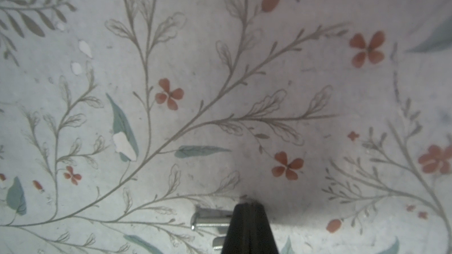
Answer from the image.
- Report fingertip-to-small screw located at 212,222 range.
- 2.5 cm
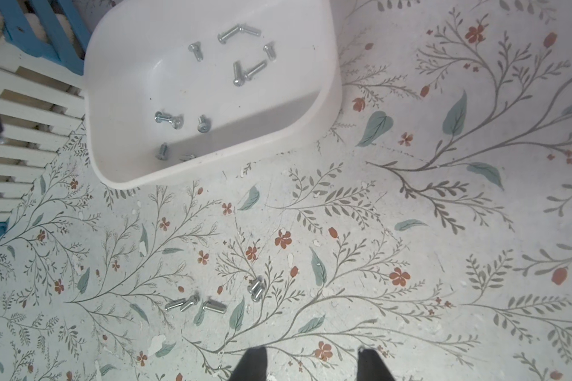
- Report fingertip-to-small silver screw located at 260,65 range.
- 25.8 cm
